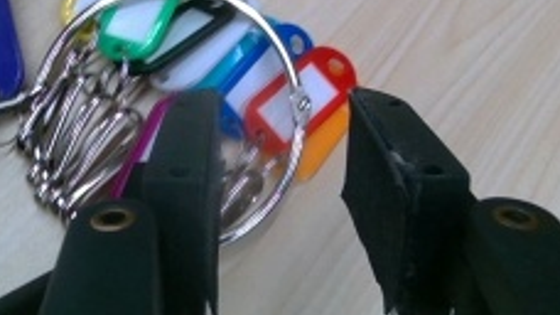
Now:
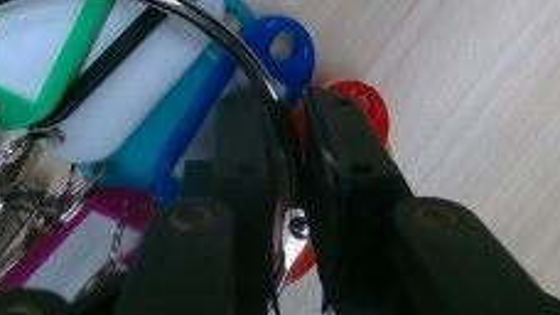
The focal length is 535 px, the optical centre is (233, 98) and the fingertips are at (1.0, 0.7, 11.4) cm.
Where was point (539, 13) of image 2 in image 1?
[461, 77]
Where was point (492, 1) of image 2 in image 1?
[430, 67]
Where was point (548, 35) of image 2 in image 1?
[470, 91]
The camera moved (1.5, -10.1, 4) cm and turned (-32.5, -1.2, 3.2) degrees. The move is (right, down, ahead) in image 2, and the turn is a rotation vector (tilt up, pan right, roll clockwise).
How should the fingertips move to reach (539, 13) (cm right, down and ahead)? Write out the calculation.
Match in image 1: (461, 77)
Lens distortion: small
Corrected for the turn = (461, 77) rotated by (32.5, 1.2, -3.2) degrees = (516, -294)
Disparity in y = -294 − 13 = -307 px
Pixels from centre = -294 − 98 = -392 px
Depth = (focal length × move down − pixels from centre × move ahead) ÷ disparity = (535 × (-10.1) − (-392) × 4) ÷ (-307) = (-5403.5 − (-1568)) ÷ (-307) = -3835.5 ÷ (-307) = 12.5 cm
Right of the camera = (x − centre x) × depth ÷ focal length = (539 − 233) × 12.5 ÷ 535 = 7.1 cm
Down from the camera = (y − centre y) × depth ÷ focal length = (13 − 98) × 12.5 ÷ 535 = -2.0 cm
Offset = (right, down, depth) − fingertips = (7.1, -2.0, 12.5) − (1.0, 0.7, 11.4) = (6.1, -2.7, 1.1) cm
Would closing now pinch that exact spot? no
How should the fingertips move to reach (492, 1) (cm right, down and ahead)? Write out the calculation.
Match in image 1: (430, 67)
Lens distortion: small
Corrected for the turn = (430, 67) rotated by (32.5, 1.2, -3.2) degrees = (480, -306)
Disparity in y = -306 − 1 = -307 px
Pixels from centre = -306 − 98 = -404 px
Depth = (focal length × move down − pixels from centre × move ahead) ÷ disparity = (535 × (-10.1) − (-404) × 4) ÷ (-307) = (-5403.5 − (-1616)) ÷ (-307) = -3787.5 ÷ (-307) = 12.3 cm
Right of the camera = (x − centre x) × depth ÷ focal length = (492 − 233) × 12.3 ÷ 535 = 6.0 cm
Down from the camera = (y − centre y) × depth ÷ focal length = (1 − 98) × 12.3 ÷ 535 = -2.2 cm
Offset = (right, down, depth) − fingertips = (6.0, -2.2, 12.3) − (1.0, 0.7, 11.4) = (5.0, -2.9, 0.9) cm
Would closing now pinch that exact spot? no
